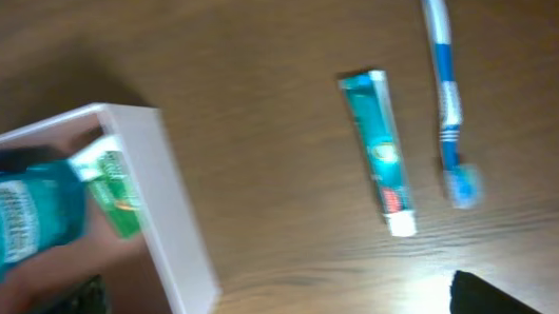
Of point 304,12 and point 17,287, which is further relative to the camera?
point 17,287

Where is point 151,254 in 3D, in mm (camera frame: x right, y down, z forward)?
(-127, 97, 332)

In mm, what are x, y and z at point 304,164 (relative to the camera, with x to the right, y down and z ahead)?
(23, 8, 318)

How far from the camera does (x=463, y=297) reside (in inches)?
3.46

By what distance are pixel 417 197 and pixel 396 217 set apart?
1.38 inches

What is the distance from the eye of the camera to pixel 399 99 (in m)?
0.309

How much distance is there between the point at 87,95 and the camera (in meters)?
0.321

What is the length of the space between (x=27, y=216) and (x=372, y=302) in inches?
12.11

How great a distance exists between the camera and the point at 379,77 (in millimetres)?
301

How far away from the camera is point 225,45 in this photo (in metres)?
0.311

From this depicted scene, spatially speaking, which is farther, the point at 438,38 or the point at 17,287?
the point at 17,287

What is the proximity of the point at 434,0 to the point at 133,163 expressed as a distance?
273 millimetres

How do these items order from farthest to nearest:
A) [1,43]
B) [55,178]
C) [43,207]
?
[1,43]
[55,178]
[43,207]

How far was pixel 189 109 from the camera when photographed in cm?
31.8

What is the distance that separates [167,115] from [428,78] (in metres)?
0.239

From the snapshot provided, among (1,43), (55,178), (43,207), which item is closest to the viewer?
(43,207)

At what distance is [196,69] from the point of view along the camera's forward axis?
0.314 meters

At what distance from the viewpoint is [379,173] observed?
0.978 ft

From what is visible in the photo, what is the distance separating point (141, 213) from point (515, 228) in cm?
32.5

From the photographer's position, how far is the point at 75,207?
308mm

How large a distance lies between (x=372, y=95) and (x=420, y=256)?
0.158m

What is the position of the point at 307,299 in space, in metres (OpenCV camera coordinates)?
(0.027, 0.141, 0.332)
